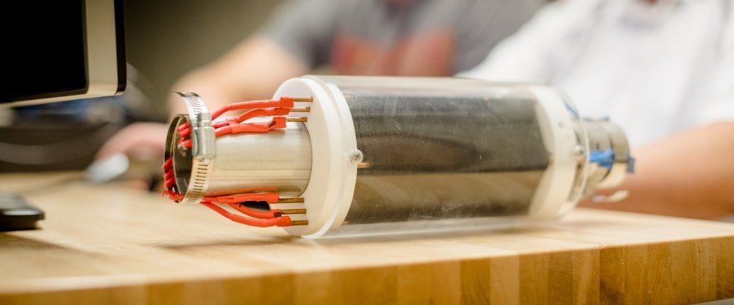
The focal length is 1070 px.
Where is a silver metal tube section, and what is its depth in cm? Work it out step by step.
Position in the image: (254, 162)
Endpoints: (176, 170), (310, 156)
Size in pixels = sqrt((310 - 176)^2 + (170 - 156)^2) = 135 px
True size ≈ 10.8 cm
Distance = focal length * true size / size in pixels = 1070 * 10.8 / 135 = 85.6 cm
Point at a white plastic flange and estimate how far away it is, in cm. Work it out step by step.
Position in the image: (325, 155)
Endpoints: (319, 79), (328, 229)
Size in pixels = sqrt((328 - 319)^2 + (229 - 79)^2) = 150 px
True size ≈ 12.2 cm
Distance = focal length * true size / size in pixels = 1070 * 12.2 / 150 = 87.0 cm
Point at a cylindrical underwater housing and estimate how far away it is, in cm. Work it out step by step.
Position in the image: (396, 156)
Endpoints: (168, 160), (627, 153)
Size in pixels = sqrt((627 - 168)^2 + (160 - 153)^2) = 459 px
True size ≈ 38.9 cm
Distance = focal length * true size / size in pixels = 1070 * 38.9 / 459 = 90.7 cm
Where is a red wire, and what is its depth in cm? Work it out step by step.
Position in the image: (248, 219)
Endpoints: (201, 204), (289, 225)
Size in pixels = sqrt((289 - 201)^2 + (225 - 204)^2) = 90 px
True size ≈ 7.5 cm
Distance = focal length * true size / size in pixels = 1070 * 7.5 / 90 = 89.2 cm
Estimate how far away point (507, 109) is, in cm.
96.7
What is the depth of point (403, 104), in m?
0.918
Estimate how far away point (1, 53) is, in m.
0.957
